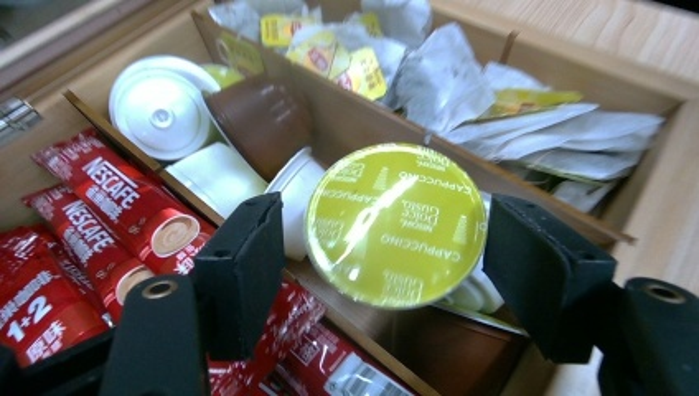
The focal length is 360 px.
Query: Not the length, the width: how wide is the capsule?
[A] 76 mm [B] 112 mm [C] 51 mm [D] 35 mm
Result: C
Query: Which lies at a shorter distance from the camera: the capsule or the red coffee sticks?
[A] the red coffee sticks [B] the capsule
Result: B
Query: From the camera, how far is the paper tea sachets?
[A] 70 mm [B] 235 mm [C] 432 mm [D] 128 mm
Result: D
